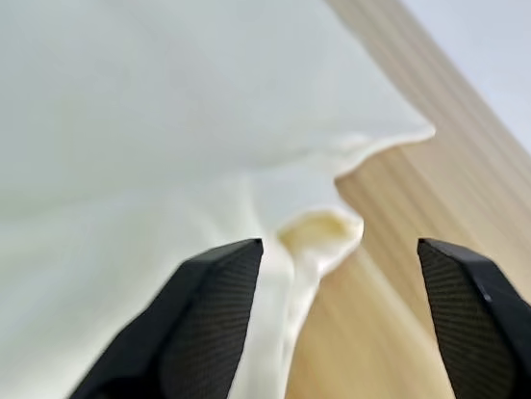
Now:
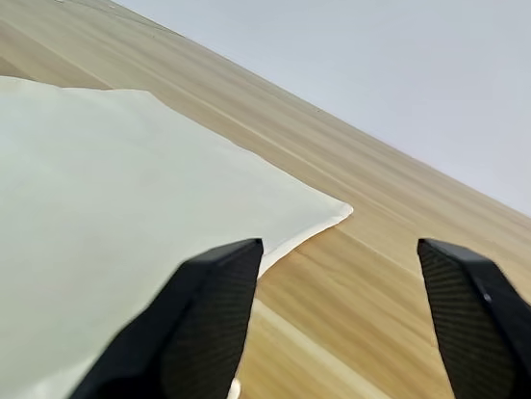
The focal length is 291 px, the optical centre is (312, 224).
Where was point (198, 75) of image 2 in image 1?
out of view
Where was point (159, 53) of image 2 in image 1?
out of view
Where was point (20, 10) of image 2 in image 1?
out of view
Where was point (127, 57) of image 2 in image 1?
out of view
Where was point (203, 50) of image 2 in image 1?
out of view
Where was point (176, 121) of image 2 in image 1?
out of view
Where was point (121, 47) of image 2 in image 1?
out of view
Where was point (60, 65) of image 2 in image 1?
out of view
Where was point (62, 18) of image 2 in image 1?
out of view
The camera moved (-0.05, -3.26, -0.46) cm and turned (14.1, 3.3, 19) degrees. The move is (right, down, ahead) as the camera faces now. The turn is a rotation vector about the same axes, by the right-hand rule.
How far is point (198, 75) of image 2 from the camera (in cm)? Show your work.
Match in image 1: out of view, so can't triangulate
Depth ≈ 47.9 cm
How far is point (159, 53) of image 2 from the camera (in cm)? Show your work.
Match in image 1: out of view, so can't triangulate
Depth ≈ 49.0 cm
